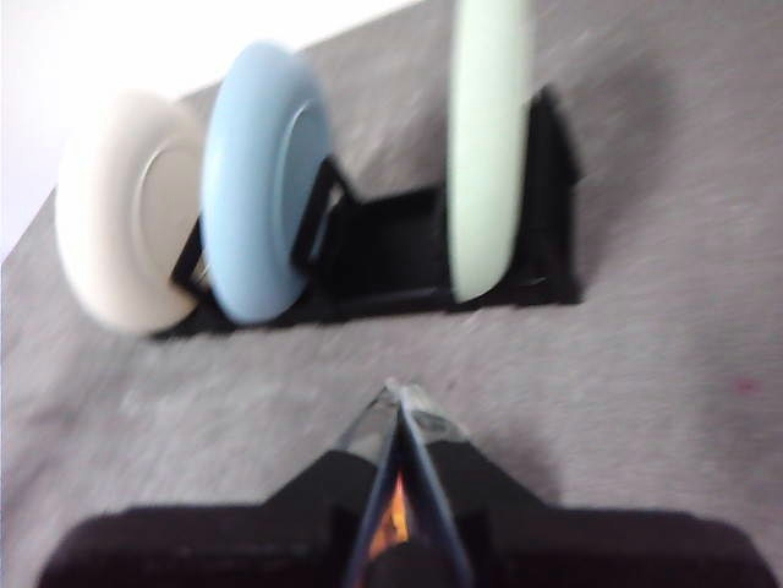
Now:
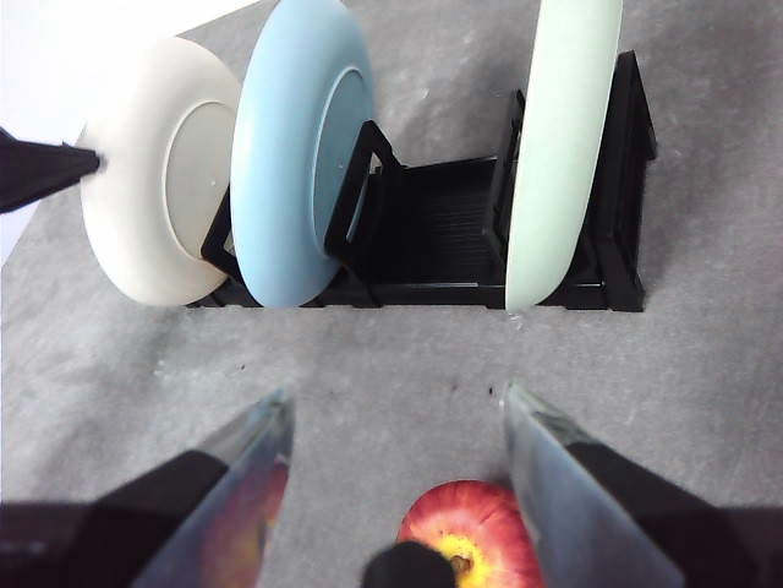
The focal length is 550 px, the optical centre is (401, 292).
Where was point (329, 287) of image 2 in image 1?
[296, 306]
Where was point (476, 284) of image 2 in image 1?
[433, 289]
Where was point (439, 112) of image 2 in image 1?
[393, 155]
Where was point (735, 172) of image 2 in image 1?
[650, 184]
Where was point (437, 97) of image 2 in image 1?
[390, 144]
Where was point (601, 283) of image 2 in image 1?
[542, 279]
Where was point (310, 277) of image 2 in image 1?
[277, 293]
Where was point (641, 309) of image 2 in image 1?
[581, 301]
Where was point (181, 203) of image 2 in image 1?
[155, 230]
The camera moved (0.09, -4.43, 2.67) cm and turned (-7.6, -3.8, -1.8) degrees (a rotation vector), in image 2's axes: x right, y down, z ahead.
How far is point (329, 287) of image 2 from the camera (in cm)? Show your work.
Match in image 1: (296, 306)
Lens distortion: small
Corrected for the turn = (296, 306) rotated by (7.6, 3.8, 1.8) degrees = (334, 230)
Parallax in y = 230 - 287 = -57 px
Pixels from centre = 230 - 292 = -62 px
Depth = (focal length * move down - pixels from centre * move ahead) / parallax = (550 * (-4.43) - (-62) * 2.67) / (-57) = (-2436.5 - (-165.54)) / (-57) = -2270.96 / (-57) = 39.8 cm
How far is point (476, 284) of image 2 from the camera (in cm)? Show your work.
Match in image 1: (433, 289)
Lens distortion: small
Corrected for the turn = (433, 289) rotated by (7.6, 3.8, 1.8) degrees = (472, 217)
Parallax in y = 217 - 284 = -67 px
Pixels from centre = 217 - 292 = -75 px
Depth = (focal length * move down - pixels from centre * move ahead) / parallax = (550 * (-4.43) - (-75) * 2.67) / (-67) = (-2436.5 - (-200.25)) / (-67) = -2236.25 / (-67) = 33.4 cm
